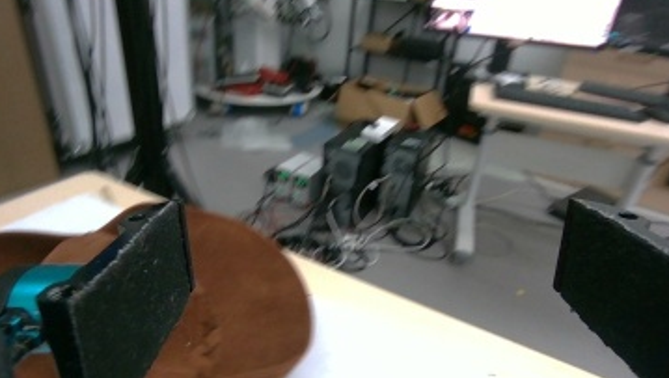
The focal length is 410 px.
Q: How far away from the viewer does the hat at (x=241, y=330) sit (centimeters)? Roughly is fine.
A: 39 centimeters.
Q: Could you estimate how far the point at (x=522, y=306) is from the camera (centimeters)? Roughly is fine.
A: 148 centimeters.
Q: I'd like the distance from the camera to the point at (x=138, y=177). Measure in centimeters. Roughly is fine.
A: 146 centimeters.
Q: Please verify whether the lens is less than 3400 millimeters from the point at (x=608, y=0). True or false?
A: True.
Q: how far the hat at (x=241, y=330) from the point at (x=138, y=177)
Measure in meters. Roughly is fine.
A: 1.25 meters.
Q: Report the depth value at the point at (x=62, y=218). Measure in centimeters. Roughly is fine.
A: 55 centimeters.
